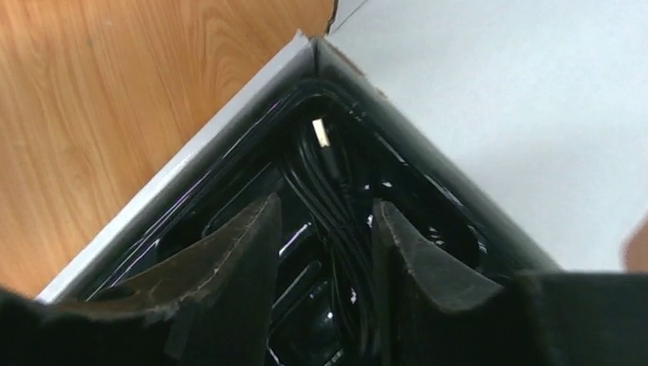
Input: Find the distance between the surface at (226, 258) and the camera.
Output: about 3.8in
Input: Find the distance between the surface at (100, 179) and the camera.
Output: about 9.2in
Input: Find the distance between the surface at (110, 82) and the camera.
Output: about 9.2in
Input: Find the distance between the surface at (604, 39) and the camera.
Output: about 7.1in
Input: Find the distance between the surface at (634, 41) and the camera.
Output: about 7.2in
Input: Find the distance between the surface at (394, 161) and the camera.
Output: about 7.4in
